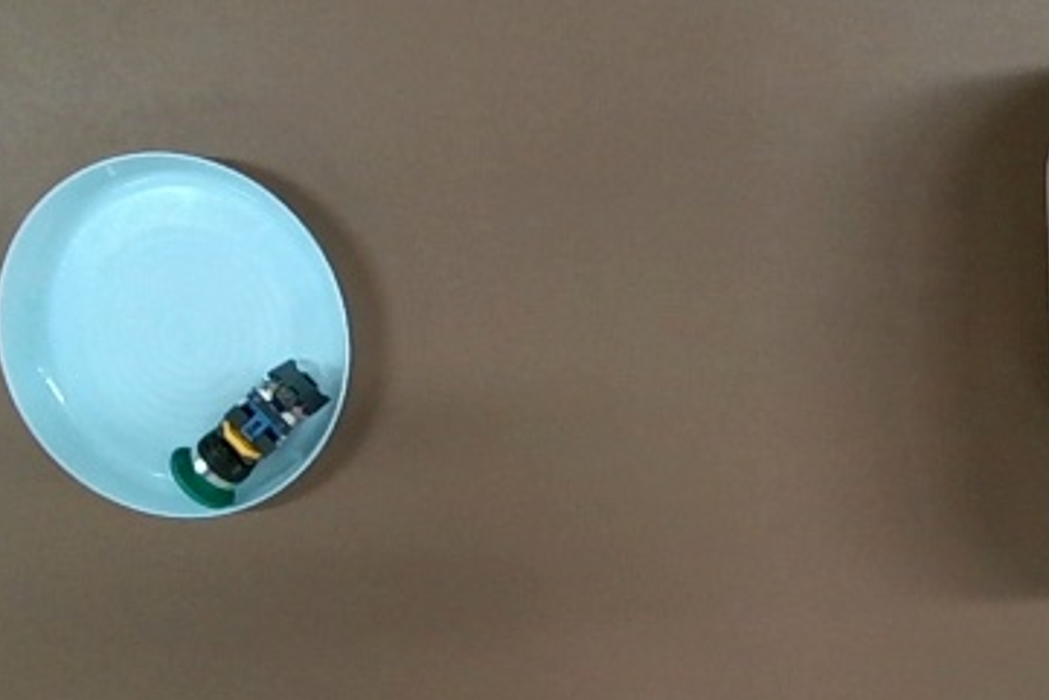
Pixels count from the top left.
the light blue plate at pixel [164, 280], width 18.5 centimeters
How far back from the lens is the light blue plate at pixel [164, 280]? 57.2 centimeters
